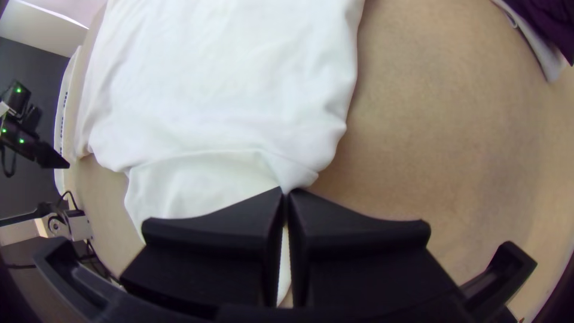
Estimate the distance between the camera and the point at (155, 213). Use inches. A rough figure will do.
I'd say 6in.
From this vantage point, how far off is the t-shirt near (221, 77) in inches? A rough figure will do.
That's 6in.
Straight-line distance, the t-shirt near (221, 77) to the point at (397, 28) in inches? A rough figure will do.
They're about 6in apart.
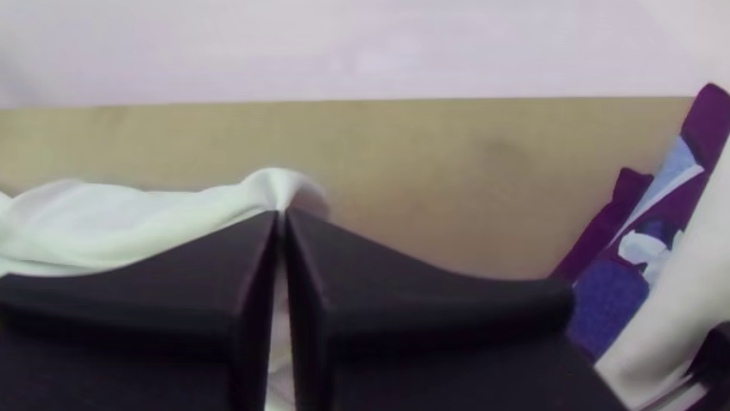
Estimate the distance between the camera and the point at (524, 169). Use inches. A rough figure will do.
I'd say 9in.
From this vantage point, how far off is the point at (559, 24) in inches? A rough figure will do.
That's 13in.
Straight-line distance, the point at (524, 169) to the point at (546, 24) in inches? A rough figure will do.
They're about 7in apart.
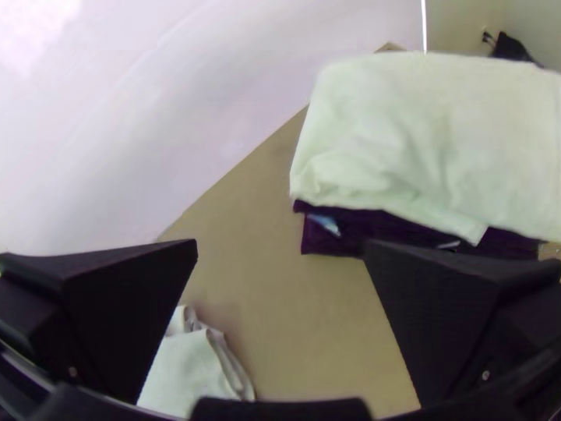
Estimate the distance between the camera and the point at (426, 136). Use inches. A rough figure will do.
I'd say 8in.
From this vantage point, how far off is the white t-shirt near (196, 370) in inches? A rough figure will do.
That's 15in.
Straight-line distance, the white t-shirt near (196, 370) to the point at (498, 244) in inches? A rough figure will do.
They're about 18in apart.
